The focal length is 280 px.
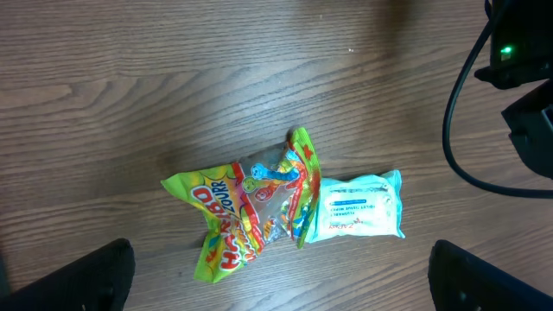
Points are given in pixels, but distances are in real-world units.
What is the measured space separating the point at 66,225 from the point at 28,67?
0.550 feet

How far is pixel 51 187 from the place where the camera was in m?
0.295

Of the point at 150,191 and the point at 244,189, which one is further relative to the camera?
the point at 150,191

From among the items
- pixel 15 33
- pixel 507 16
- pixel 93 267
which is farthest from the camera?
pixel 15 33

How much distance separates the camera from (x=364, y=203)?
33.5 cm

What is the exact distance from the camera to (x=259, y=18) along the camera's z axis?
1.031 ft

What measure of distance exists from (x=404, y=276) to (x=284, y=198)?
0.232 meters

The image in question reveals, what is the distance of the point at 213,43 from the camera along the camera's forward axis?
1.012ft

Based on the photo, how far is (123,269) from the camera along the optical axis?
0.090m

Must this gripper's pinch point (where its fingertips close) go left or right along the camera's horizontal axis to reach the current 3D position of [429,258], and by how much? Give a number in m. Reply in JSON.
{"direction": "right", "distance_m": 0.047}

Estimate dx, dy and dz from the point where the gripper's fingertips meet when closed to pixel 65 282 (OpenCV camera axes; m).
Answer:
(-0.051, -0.003, -0.028)

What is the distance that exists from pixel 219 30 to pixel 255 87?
0.073m

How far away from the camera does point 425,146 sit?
0.375 meters

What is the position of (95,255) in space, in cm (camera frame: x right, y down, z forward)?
(-5.2, 2.8, 8.0)

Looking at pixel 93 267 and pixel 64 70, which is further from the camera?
pixel 64 70

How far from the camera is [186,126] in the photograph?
1.030ft

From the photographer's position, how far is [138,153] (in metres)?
0.308

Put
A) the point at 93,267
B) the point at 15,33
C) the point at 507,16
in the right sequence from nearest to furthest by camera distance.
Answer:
the point at 93,267
the point at 507,16
the point at 15,33

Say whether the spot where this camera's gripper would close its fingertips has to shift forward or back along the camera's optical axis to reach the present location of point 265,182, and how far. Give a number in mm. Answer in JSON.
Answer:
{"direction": "forward", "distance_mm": 203}

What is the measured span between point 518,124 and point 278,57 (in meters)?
0.232

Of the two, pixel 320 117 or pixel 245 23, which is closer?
pixel 245 23

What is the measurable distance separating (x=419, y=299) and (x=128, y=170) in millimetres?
431

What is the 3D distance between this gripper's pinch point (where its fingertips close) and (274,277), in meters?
0.289

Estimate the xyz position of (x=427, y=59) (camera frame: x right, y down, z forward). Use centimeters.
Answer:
(19.3, -12.6, 36.0)

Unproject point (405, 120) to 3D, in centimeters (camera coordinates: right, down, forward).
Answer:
(16.6, -4.7, 36.5)

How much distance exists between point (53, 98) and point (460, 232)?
540 millimetres

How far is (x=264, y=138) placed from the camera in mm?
332
